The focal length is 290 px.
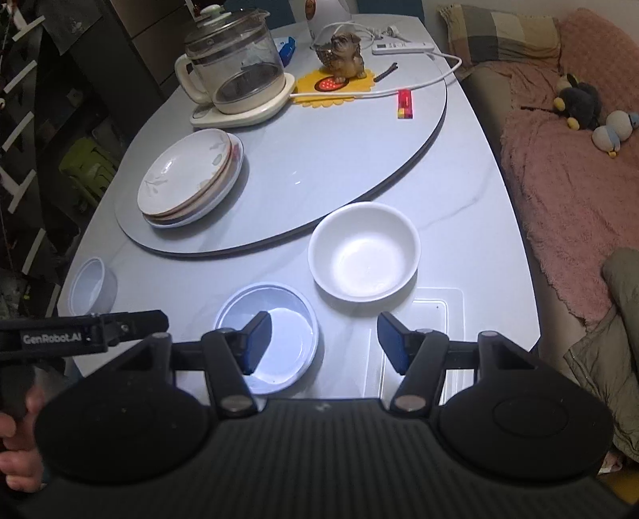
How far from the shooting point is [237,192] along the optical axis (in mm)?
436

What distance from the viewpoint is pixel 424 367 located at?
72mm

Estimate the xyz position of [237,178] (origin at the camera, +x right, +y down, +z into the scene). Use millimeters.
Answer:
(-137, -105, 452)

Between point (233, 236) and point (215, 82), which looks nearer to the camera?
point (233, 236)

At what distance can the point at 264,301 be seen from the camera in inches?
13.55

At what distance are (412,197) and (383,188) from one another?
42 mm

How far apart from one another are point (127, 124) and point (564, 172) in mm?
2352

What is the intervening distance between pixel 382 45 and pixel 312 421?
748 millimetres

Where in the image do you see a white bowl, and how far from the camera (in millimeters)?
(364, 250), 359 millimeters

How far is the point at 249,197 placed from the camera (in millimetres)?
423

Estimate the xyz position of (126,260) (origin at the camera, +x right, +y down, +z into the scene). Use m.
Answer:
(-0.364, 0.030, 0.459)

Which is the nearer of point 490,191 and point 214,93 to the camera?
point 490,191

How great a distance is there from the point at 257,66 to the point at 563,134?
1119 mm

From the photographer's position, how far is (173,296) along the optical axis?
1.276 feet

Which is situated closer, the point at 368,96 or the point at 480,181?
the point at 480,181

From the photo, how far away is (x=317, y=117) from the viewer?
49.2 cm

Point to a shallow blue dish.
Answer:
(276, 339)

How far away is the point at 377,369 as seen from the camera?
0.284 m

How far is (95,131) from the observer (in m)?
1.860
